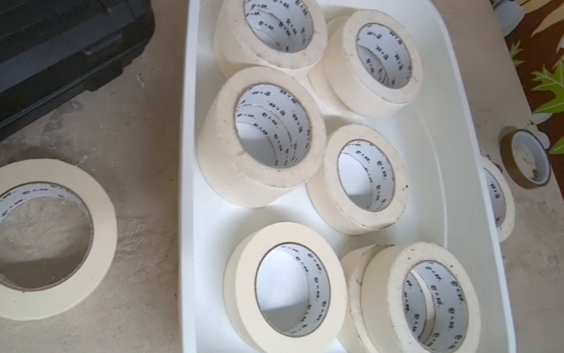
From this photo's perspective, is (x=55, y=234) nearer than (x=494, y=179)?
Yes

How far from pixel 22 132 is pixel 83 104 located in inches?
2.36

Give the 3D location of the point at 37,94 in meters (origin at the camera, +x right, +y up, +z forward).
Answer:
(-0.200, 0.063, 0.252)

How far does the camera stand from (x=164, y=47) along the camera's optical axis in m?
0.376

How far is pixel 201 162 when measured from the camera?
0.334m

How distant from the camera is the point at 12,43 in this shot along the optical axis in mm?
229

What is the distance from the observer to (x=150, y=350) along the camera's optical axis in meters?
0.277

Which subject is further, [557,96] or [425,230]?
[557,96]

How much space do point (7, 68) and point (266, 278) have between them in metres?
0.280

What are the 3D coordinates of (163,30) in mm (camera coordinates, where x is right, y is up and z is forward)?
(-139, 158, 382)

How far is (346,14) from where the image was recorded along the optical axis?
485 mm

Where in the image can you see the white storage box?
(201, 261)

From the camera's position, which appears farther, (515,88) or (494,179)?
(515,88)

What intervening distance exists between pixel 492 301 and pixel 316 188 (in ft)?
0.657

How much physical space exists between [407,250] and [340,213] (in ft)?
0.235

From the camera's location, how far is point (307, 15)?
385 mm

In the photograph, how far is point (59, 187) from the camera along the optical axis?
253mm

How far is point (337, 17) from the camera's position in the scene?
0.485 m
